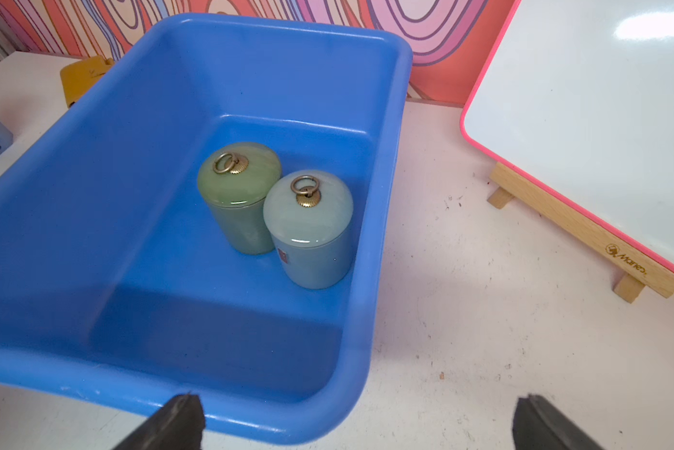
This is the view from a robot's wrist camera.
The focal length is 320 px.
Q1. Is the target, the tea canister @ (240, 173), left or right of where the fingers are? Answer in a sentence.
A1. I'm going with left.

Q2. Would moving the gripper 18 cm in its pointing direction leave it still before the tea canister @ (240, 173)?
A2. yes

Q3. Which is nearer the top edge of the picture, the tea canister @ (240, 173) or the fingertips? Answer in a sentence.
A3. The tea canister @ (240, 173) is closer to the top edge than the fingertips.

